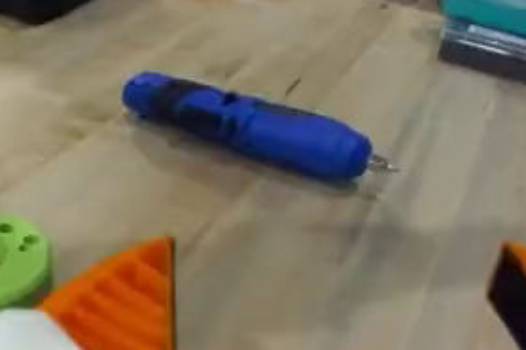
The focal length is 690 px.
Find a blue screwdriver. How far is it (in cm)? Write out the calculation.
Pixel: (290, 137)
Edges: (125, 85), (395, 170)
Size in the image = sqrt((395 - 125)**2 + (170 - 85)**2) = 283 px
Real size ~ 23.3 cm
Distance from the camera = focal length * real size / size in the image = 690 * 23.3 / 283 = 56.8 cm
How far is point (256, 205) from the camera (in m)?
0.505
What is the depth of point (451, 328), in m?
0.422
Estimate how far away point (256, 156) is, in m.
0.544
